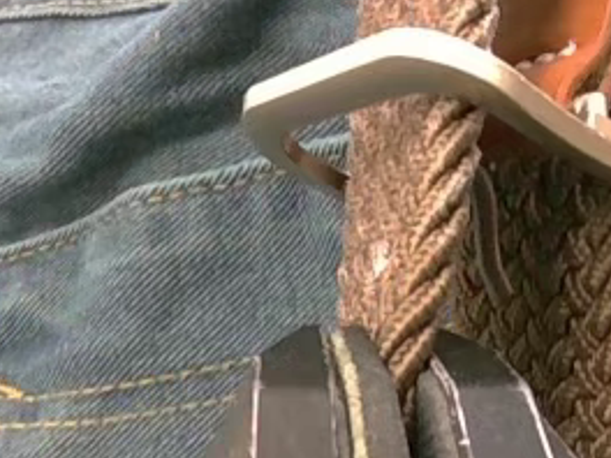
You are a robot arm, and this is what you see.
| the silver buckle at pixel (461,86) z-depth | 0.083 metres |
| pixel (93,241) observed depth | 0.187 metres |
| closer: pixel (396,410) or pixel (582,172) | pixel (396,410) |
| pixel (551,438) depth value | 0.070 metres |
